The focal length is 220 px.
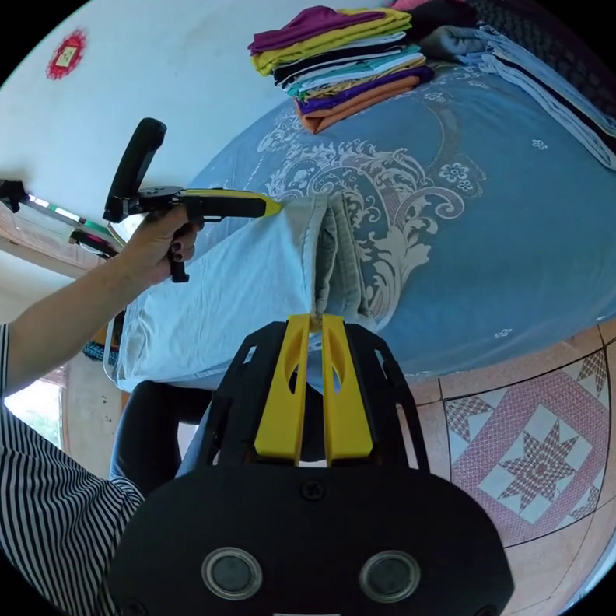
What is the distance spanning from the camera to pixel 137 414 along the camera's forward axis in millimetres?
680

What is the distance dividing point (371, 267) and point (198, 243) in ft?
2.856

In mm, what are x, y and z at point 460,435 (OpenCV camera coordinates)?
(769, 631, 818)

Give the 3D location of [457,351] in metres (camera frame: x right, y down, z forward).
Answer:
(0.288, 0.081, 0.355)

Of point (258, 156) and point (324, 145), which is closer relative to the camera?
point (324, 145)

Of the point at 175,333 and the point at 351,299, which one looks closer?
the point at 351,299

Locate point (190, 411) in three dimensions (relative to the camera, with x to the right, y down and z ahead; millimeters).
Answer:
(-600, 506, 933)

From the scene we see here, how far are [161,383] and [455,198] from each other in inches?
49.05

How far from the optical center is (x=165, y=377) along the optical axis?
759mm

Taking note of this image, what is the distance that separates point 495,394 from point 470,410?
0.148m

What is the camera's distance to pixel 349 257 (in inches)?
16.38

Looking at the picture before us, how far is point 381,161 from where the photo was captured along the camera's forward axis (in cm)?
46.1

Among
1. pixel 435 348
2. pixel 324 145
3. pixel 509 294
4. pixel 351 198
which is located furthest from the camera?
pixel 324 145

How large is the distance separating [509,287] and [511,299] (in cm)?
2.0

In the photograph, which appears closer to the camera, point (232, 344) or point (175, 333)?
point (232, 344)

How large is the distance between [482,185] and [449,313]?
0.888ft

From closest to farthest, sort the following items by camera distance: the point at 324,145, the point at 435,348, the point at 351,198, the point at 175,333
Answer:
the point at 435,348, the point at 351,198, the point at 324,145, the point at 175,333

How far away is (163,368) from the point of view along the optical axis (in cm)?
77.1

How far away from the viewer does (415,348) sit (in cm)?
36.0

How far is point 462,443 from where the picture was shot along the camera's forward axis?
796 millimetres

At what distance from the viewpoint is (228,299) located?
60.5cm

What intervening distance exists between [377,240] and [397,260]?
0.205ft

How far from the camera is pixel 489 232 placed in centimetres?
28.3
